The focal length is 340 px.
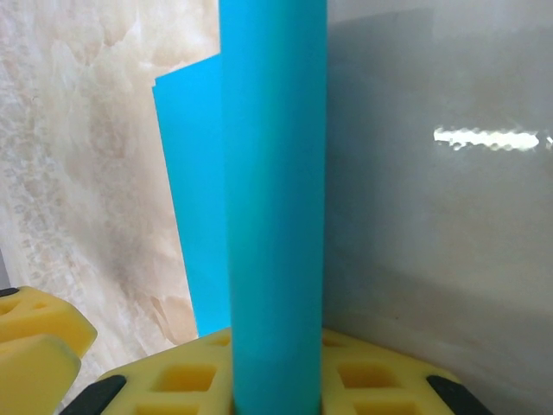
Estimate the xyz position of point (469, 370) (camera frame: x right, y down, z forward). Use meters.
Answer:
(0.036, 0.029, 0.062)

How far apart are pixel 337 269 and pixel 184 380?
0.040 meters

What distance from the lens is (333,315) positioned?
82 mm

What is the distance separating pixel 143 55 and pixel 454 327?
11.8 cm

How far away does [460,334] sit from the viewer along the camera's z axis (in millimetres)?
62

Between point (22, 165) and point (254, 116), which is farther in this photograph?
point (22, 165)

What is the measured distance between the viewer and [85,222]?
0.197 m

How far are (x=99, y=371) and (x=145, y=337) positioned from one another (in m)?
0.124

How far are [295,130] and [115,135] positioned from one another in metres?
0.121

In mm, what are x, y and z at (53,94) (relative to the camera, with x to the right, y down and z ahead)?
(-123, -64, 184)

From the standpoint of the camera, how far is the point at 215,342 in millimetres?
77

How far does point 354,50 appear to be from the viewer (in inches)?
2.48

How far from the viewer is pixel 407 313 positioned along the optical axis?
0.068 meters

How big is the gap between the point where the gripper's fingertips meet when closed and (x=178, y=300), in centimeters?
6.1

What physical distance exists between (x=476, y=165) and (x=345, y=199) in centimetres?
2.6

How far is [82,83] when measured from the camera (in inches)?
6.04

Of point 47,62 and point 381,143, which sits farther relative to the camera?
point 47,62

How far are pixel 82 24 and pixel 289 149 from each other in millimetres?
142

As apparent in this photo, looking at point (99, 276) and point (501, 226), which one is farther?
point (99, 276)

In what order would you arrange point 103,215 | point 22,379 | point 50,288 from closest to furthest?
point 22,379 → point 103,215 → point 50,288

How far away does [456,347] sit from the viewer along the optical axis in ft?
0.206

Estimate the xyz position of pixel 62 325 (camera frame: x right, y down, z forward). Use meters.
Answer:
(-0.069, 0.037, 0.109)

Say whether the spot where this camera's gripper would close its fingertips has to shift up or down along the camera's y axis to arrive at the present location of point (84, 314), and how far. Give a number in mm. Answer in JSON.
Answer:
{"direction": "down", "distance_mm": 41}

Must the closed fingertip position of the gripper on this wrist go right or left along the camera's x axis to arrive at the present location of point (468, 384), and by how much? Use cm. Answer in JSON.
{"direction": "right", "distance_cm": 3.5}

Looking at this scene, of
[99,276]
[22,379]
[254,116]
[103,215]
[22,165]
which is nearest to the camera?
[254,116]

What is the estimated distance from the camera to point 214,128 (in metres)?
0.091

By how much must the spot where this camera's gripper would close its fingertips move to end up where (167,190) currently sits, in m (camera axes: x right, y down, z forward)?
(-0.041, -0.043, 0.030)
